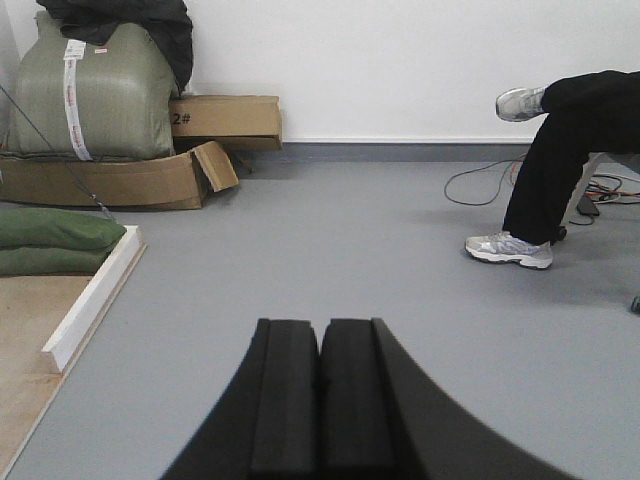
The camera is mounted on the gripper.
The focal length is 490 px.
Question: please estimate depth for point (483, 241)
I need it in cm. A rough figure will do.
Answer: Approx. 179 cm.

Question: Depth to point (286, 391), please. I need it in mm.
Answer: Approx. 99 mm.

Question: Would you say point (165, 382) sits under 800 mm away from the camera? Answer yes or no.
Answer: No.

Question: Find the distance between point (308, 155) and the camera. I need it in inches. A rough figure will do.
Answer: Approx. 104 in.

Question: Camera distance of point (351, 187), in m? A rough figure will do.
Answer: Approx. 2.37 m.

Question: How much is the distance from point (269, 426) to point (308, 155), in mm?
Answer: Approx. 2583 mm.

